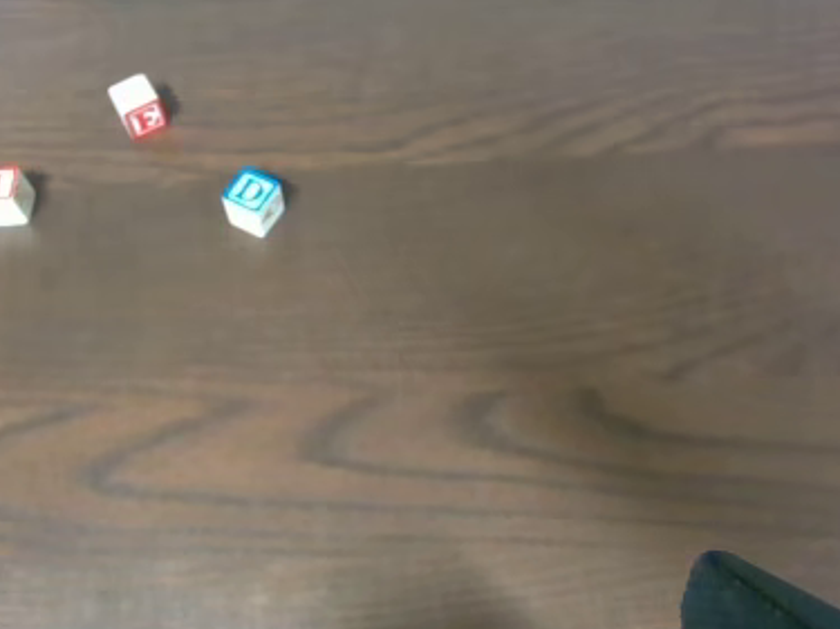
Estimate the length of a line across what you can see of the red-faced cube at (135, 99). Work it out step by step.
True span ≈ 4.3 cm
Endpoints: (125, 79), (152, 133)
Span in pixels = √((152 - 125)² + (133 - 79)²) = 60 px
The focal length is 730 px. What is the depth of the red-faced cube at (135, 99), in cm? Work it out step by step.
Depth = focal length · true span / span in pixels = 730 · 4.3 / 60 = 52.3 cm
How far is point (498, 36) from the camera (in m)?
0.58
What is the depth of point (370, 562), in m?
0.41
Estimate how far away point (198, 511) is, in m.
0.43
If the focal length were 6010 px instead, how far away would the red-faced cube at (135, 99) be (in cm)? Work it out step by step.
Depth = focal length · true span / span in pixels = 6010 · 4.3 / 60 = 430.7 cm
